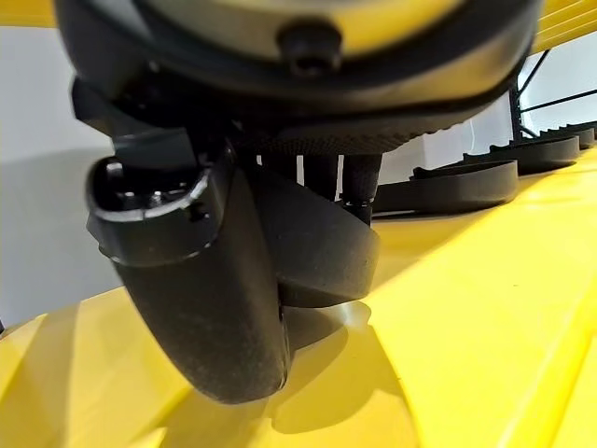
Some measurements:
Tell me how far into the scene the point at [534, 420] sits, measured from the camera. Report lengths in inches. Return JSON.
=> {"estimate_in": 3.4}
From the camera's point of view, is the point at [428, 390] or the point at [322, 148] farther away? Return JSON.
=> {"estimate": "point at [428, 390]"}
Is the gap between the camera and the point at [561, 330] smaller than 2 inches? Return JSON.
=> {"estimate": false}
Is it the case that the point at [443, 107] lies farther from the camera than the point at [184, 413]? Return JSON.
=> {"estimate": false}
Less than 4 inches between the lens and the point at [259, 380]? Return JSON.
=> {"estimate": true}
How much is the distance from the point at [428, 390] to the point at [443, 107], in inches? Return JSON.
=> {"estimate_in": 4.0}
